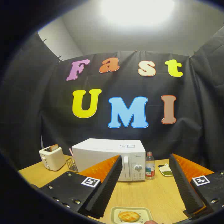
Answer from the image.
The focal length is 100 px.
How far is the small dish @ (166,169) located from the bottle @ (150,166)? Answer in a sentence.
=> From the small dish @ (166,169) to the bottle @ (150,166) it is 0.208m.
Need the camera-distance difference: the small dish @ (166,169) minus the bottle @ (150,166). Answer in a sentence.
=> Depth-wise, the small dish @ (166,169) exceeds the bottle @ (150,166) by 0.073m.
Which of pixel (67,71) or pixel (95,122) is the shorter distance from the camera? Answer in a sentence.
=> Pixel (67,71) and pixel (95,122) differ in depth, and the closer of them is pixel (95,122).
How far off is pixel (129,151) from whoever took this picture? Answer in a sentence.
=> From the viewpoint of this photo, pixel (129,151) is 0.446m away.
I'd like the distance from the camera to pixel (167,100). Answer in a sentence.
=> The camera is separated from pixel (167,100) by 0.794m.
